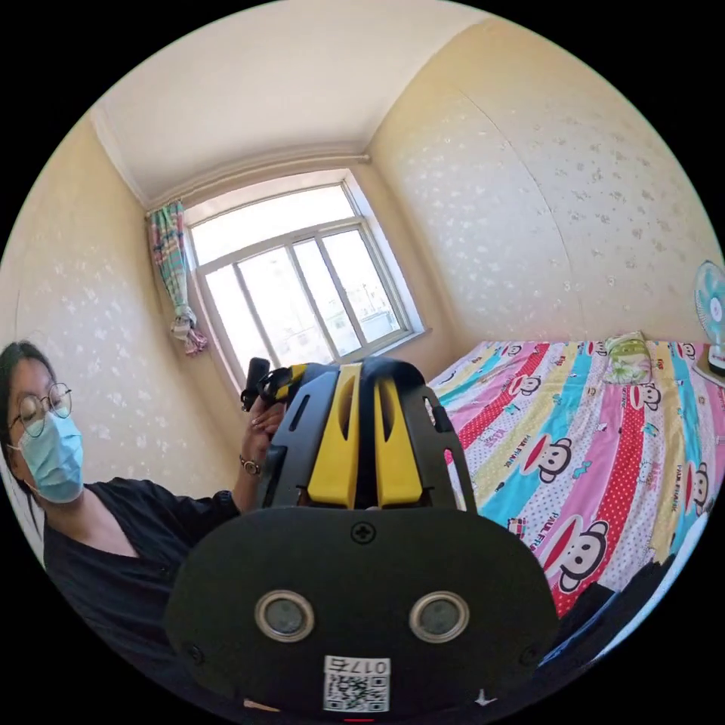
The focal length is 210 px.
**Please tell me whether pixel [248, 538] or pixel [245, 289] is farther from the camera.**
pixel [245, 289]

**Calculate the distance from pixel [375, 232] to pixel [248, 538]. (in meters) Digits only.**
2.4

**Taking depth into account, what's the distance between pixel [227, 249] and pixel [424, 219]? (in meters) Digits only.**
1.9

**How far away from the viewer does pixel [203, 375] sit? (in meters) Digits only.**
1.4

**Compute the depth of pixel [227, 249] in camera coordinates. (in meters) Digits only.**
1.6

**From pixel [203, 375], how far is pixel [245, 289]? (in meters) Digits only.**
0.8

